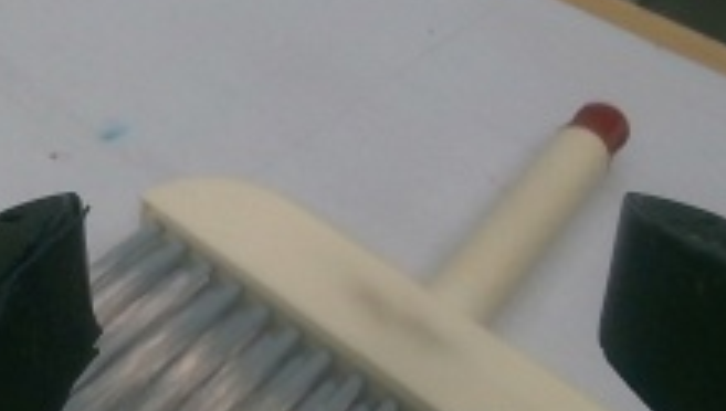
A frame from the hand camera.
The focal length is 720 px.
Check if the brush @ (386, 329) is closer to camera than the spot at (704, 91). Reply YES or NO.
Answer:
YES
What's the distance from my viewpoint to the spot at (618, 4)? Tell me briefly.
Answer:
Somewhere near 487 millimetres.
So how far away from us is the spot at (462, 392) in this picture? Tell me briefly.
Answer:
Maybe 168 millimetres.
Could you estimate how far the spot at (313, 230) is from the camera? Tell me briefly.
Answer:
Looks like 195 millimetres.
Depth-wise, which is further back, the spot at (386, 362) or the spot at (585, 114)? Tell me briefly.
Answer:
Looks like the spot at (585, 114).
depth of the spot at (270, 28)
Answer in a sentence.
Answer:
I'd estimate 317 millimetres.
